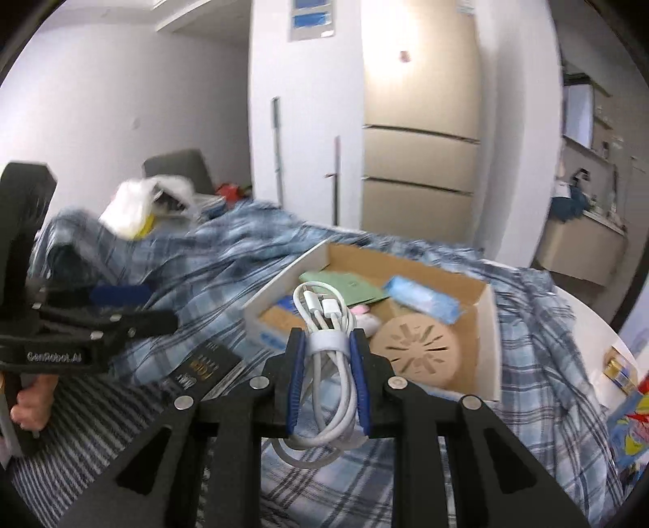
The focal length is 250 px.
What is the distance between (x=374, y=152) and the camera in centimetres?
101.5

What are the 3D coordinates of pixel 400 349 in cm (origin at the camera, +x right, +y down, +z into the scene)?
(6.7, 6.8, 20.2)

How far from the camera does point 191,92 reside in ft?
6.693

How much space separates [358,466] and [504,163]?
4.992ft

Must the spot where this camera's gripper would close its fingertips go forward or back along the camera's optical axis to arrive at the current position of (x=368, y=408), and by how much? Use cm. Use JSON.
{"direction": "back", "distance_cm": 5.8}

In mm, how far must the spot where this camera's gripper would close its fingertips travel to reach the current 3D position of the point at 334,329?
7

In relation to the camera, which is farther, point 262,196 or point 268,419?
point 262,196

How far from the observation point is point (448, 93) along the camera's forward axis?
2.481 feet

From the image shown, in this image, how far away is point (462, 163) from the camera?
89.7cm

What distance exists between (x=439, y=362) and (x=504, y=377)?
0.333ft

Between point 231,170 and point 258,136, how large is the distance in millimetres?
1712

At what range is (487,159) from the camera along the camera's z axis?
1.231m

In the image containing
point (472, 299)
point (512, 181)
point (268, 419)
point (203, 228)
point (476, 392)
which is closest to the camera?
point (268, 419)

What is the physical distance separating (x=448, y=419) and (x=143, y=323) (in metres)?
0.159

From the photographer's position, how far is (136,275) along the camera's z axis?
28.7cm

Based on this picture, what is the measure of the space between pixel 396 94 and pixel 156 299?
1108mm

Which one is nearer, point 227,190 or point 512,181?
point 512,181

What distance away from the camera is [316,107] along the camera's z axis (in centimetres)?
139.8

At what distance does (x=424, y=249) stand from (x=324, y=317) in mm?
330

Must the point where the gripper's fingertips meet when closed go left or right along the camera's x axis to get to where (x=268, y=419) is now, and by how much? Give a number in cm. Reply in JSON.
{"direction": "left", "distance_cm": 1.8}

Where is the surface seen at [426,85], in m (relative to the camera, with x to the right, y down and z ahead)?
(0.436, -0.785, 0.768)

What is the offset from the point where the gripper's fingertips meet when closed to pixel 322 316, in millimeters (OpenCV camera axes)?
(-2, -12, 8)

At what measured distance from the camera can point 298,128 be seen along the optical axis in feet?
4.966

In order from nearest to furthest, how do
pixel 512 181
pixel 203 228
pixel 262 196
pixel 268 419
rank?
1. pixel 268 419
2. pixel 203 228
3. pixel 512 181
4. pixel 262 196

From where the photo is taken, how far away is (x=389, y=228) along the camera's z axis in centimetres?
117.4

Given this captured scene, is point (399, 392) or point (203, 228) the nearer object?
point (399, 392)

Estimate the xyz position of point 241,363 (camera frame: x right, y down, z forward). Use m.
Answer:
(-0.074, 0.083, 0.206)
